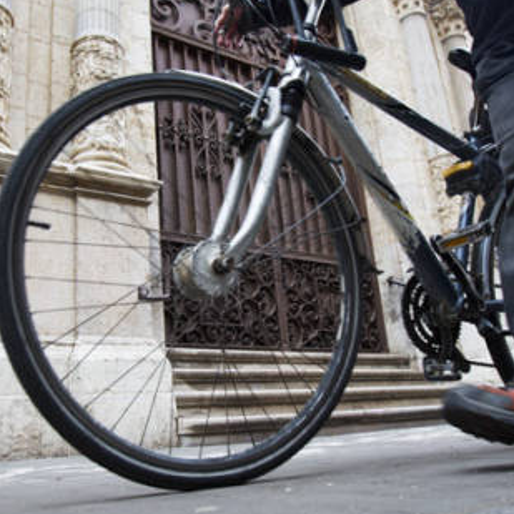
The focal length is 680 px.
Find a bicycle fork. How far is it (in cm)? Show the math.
Location: (218, 245)
Endpoints: (198, 298), (298, 65)
Apparent size = sqrt((298 - 198)**2 + (298 - 65)**2) = 254 px
Physical size ~ 42.0 cm
Depth = focal length * physical size / apparent size = 680 * 42.0 / 254 = 112.4 cm
